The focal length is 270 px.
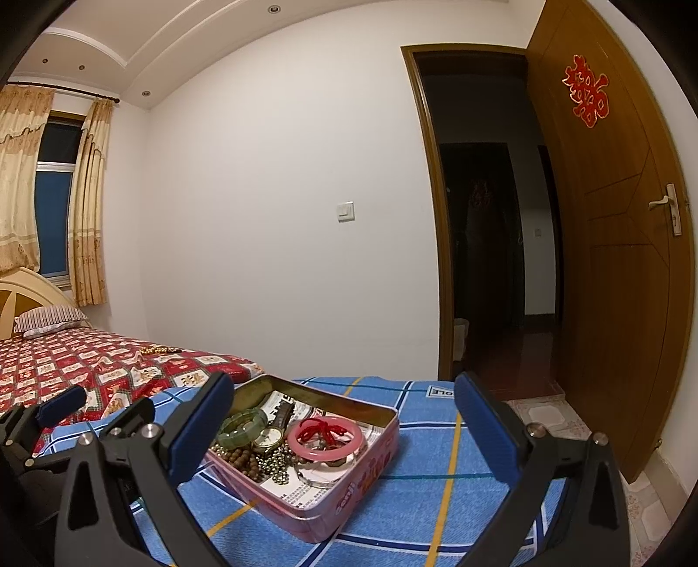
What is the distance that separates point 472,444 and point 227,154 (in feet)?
6.17

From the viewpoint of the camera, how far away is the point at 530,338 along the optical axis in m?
2.23

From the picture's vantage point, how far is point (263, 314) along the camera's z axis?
1.54 meters

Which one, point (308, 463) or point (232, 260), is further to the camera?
point (232, 260)

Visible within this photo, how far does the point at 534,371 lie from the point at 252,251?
209.6 centimetres

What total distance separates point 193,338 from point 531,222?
335.2 centimetres

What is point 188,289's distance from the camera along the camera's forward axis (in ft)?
5.64

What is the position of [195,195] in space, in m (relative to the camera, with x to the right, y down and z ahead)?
(-1.025, -0.722, 1.585)

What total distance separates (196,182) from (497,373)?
254.4 cm

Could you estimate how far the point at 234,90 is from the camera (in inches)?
54.42

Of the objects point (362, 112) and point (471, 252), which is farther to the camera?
point (471, 252)

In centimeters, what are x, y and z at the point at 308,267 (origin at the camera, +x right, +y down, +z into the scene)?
(-17.3, -16.2, 140.3)

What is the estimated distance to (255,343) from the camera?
1593 millimetres

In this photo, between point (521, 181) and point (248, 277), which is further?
point (521, 181)

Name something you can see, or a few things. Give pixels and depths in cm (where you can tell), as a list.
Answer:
- pink open tin [349,493]: 16.3 cm
- dark doorway [484,244]: 244.3 cm
- green bangle [242,426]
- watch [271,430]: 25.6 cm
- blue plaid cloth [436,471]: 19.4 cm
- clear bangle [317,472]

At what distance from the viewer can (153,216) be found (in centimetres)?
176.2

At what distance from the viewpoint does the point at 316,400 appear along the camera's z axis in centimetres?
30.8

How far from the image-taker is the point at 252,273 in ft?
4.98
